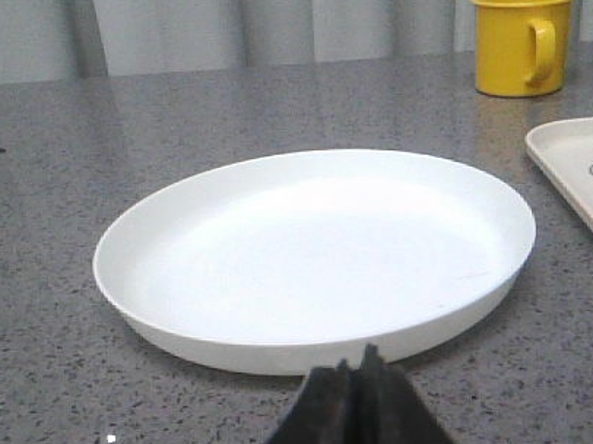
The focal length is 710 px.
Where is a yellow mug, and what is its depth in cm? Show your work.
Pixel: (525, 21)
Edges: (476, 41), (567, 41)
Size in the image = 567 - 476 = 91 px
True size ≈ 6.6 cm
Distance from the camera = focal length * true size / size in the image = 710 * 6.6 / 91 = 51.5 cm
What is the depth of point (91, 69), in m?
0.72
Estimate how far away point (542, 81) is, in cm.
53.6
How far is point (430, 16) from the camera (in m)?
0.71
